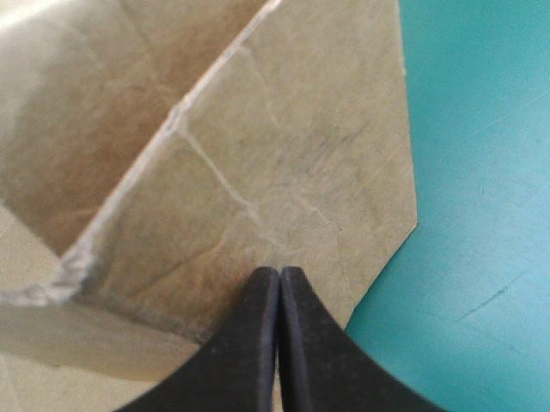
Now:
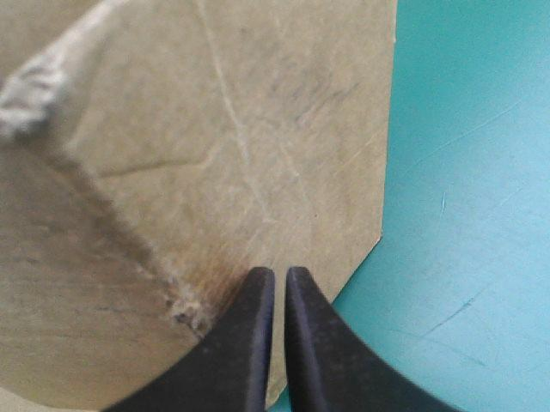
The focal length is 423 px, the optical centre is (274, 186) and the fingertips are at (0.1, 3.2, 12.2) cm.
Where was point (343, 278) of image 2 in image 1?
[378, 267]
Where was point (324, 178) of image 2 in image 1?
[345, 200]
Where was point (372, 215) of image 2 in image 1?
[404, 210]
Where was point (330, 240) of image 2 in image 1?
[359, 243]
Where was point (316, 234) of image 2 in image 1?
[343, 243]
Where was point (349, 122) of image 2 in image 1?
[364, 151]
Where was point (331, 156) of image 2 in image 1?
[349, 182]
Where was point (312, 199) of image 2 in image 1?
[334, 219]
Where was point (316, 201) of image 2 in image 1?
[339, 219]
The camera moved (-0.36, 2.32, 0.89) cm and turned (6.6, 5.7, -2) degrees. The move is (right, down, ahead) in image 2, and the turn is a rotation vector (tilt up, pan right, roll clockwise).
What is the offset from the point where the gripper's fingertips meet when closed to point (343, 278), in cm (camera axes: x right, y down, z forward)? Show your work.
Match in image 1: (378, 267)
Lens distortion: small
With the camera's turn undone = (378, 267) rotated by (-6.6, -5.7, 2) degrees = (333, 320)
Shift in y = 320 − 278 = 42 px
Pixels from centre = 320 − 186 = 134 px
Depth = (focal length × move down − pixels from centre × move ahead) / shift = (423 × 2.32 − 134 × 0.89) / 42 = (981.36 − 119.26) / 42 = 862.1 / 42 = 20.5 cm
Right of the camera = (x − centre x) × depth / focal length = (343 − 274) × 20.5 / 423 = 3.3 cm
Down from the camera = (y − centre y) × depth / focal length = (278 − 186) × 20.5 / 423 = 4.5 cm
From the fingertips = (right, down, depth) − fingertips = (3.3, 4.5, 20.5) − (0.1, 3.2, 12.2) = (3.2, 1.3, 8.3) cm
Would closing now pinch that exact spot? no
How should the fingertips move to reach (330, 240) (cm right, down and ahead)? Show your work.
Match in image 1: (359, 243)
Lens distortion: small
With the camera's turn undone = (359, 243) rotated by (-6.6, -5.7, 2) degrees = (314, 295)
Shift in y = 295 − 240 = 55 px
Pixels from centre = 295 − 186 = 109 px
Depth = (focal length × move down − pixels from centre × move ahead) / shift = (423 × 2.32 − 109 × 0.89) / 55 = (981.36 − 97.01) / 55 = 884.35 / 55 = 16.1 cm
Right of the camera = (x − centre x) × depth / focal length = (330 − 274) × 16.1 / 423 = 2.1 cm
Down from the camera = (y − centre y) × depth / focal length = (240 − 186) × 16.1 / 423 = 2.1 cm
From the fingertips = (right, down, depth) − fingertips = (2.1, 2.1, 16.1) − (0.1, 3.2, 12.2) = (2.0, -1.1, 3.9) cm
Would closing now pinch that exact spot? no
